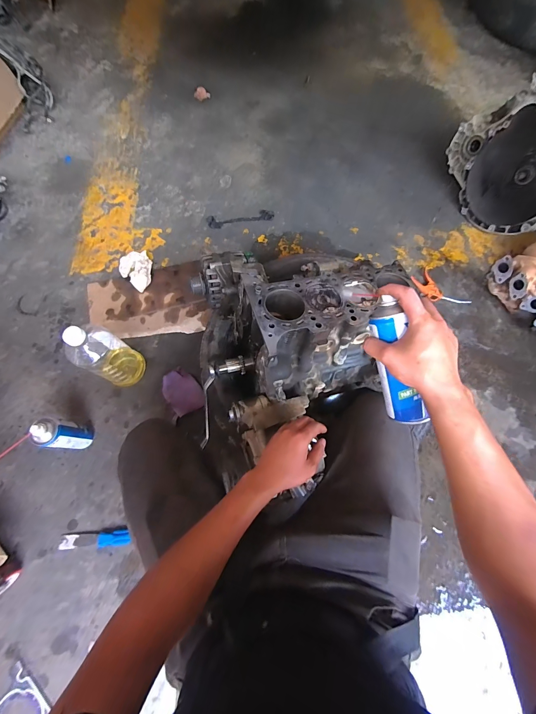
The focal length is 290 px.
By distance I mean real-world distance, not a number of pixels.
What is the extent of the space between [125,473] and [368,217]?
114.3 cm

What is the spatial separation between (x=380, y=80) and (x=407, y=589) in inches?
77.99

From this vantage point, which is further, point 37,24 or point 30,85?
point 37,24

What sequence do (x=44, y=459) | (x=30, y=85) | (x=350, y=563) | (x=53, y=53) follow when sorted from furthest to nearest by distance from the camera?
1. (x=53, y=53)
2. (x=30, y=85)
3. (x=44, y=459)
4. (x=350, y=563)

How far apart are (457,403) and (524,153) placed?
1187mm

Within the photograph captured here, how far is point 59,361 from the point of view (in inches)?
35.38

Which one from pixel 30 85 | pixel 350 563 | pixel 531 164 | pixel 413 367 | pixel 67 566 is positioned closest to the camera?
pixel 413 367

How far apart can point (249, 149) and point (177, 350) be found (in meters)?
0.914

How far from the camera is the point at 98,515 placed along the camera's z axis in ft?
2.521

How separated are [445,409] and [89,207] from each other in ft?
4.274

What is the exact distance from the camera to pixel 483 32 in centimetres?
162.4

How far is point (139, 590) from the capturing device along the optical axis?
344 mm

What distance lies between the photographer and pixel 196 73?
1.366 metres

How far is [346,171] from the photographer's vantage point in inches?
46.54

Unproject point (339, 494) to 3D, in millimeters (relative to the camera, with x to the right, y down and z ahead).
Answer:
(123, 239, 508)

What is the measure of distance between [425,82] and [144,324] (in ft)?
5.730

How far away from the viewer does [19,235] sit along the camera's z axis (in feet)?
3.463

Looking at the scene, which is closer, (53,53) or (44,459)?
(44,459)

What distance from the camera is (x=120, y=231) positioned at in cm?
106.3

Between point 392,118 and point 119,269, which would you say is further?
point 392,118

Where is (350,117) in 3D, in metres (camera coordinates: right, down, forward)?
(0.371, -1.081, 1.318)

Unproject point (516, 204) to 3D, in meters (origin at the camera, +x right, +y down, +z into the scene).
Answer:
(0.932, -0.571, 1.098)

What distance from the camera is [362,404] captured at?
616 mm
